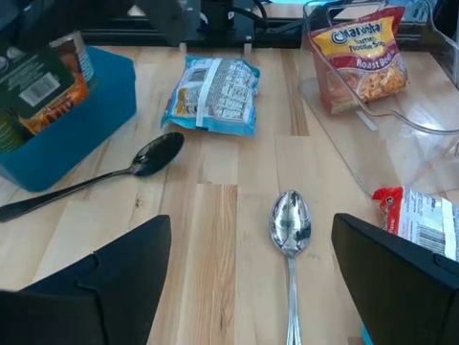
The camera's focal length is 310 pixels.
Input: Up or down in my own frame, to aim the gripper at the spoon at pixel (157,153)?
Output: Down
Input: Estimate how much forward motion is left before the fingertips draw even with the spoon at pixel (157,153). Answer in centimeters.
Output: 22.3 cm
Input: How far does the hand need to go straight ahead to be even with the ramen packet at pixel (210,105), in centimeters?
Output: 27.7 cm
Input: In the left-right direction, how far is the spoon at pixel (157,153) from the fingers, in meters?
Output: Left: 0.087 m
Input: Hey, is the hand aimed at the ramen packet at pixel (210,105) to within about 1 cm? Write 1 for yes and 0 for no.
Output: 0
